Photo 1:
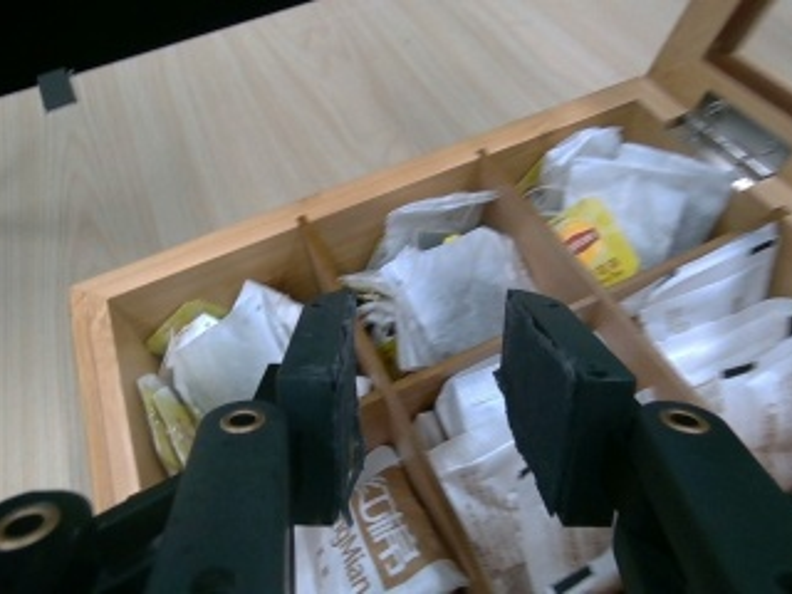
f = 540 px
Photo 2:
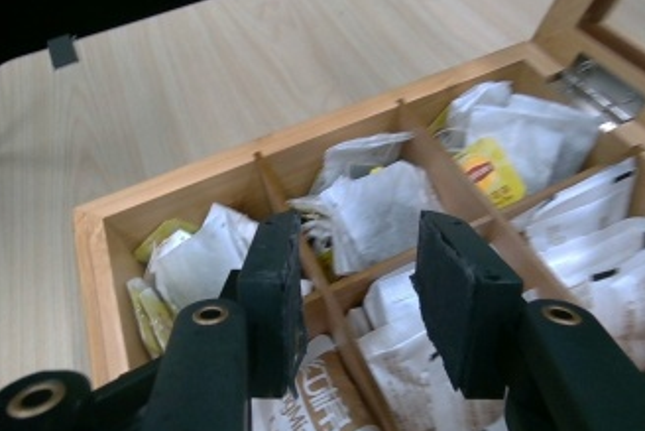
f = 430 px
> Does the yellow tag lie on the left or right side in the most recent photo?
right
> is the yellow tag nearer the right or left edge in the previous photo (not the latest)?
right
